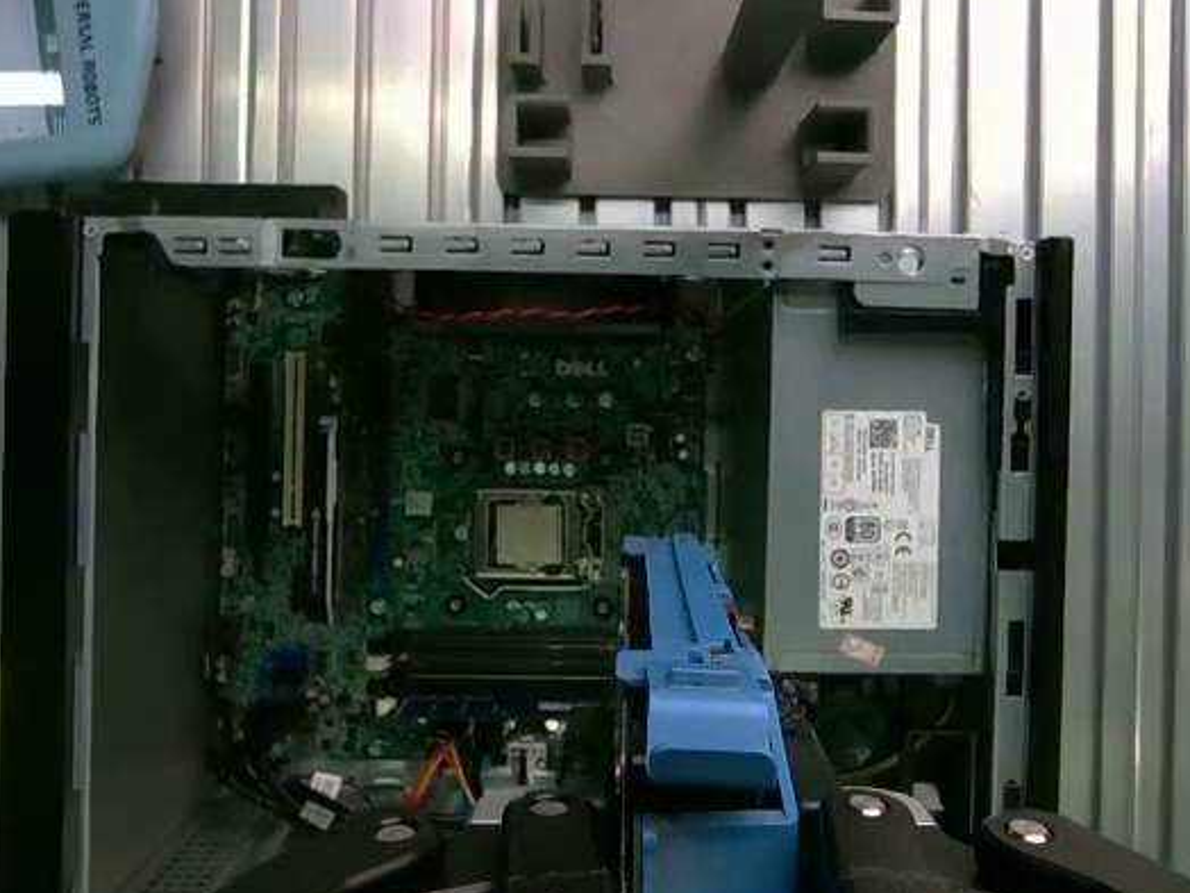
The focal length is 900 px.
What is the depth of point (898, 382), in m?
0.319
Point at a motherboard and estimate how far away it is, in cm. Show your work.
Position in the image: (441, 471)
Endpoints: (222, 511), (704, 524)
Apparent size = sqrt((704 - 222)^2 + (524 - 511)^2) = 482 px
Real size: about 24.3 cm
Distance from the camera = focal length * real size / apparent size = 900 * 24.3 / 482 = 45.4 cm
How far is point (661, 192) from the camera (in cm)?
46.6
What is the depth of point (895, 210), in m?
0.476
